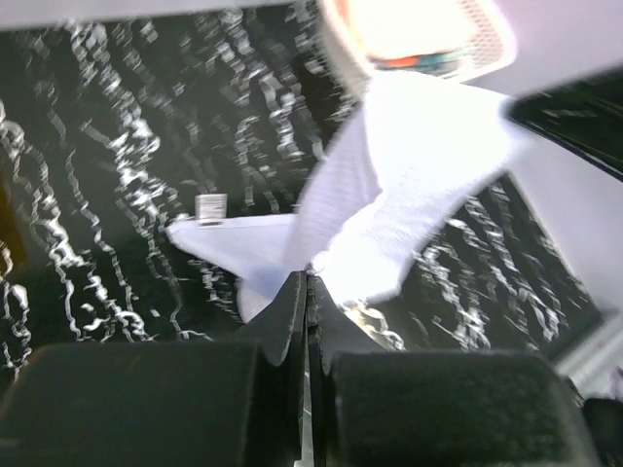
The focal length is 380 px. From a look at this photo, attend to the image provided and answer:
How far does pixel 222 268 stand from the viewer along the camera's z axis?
18.44 inches

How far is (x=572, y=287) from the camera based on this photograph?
662mm

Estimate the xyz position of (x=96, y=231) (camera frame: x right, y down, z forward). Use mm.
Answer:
(-249, -7, 434)

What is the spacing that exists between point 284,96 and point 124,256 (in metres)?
0.331

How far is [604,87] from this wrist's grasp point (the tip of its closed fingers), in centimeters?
17.3

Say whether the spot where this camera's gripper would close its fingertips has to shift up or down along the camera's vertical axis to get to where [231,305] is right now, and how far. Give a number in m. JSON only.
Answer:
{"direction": "down", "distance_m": 0.063}

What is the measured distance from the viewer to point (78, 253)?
42.0cm

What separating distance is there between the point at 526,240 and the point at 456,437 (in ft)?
2.385

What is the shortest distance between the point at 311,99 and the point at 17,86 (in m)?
0.387

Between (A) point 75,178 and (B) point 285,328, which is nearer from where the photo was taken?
(B) point 285,328

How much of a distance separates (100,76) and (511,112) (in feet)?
1.655

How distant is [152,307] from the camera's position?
1.404ft

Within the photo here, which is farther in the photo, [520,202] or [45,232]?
[520,202]

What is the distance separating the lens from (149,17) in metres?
0.549

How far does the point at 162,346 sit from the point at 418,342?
53.5cm

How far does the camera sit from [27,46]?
0.475 meters

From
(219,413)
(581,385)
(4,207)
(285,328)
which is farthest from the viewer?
(581,385)

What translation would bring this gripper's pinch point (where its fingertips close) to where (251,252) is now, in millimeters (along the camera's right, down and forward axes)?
(-75, 0, 329)

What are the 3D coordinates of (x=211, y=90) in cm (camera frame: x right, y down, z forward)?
(-14.6, -21.1, 54.4)

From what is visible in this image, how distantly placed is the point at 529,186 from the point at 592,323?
0.264m

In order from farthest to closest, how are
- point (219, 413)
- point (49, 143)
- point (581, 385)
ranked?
point (581, 385), point (49, 143), point (219, 413)

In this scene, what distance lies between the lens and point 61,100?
468 millimetres

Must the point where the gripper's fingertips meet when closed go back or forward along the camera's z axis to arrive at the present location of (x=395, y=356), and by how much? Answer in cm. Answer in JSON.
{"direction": "back", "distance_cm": 11.5}

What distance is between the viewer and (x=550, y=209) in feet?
2.322

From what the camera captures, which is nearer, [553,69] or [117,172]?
[117,172]

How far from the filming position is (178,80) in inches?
20.94

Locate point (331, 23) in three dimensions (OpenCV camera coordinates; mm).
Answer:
(27, -314, 554)
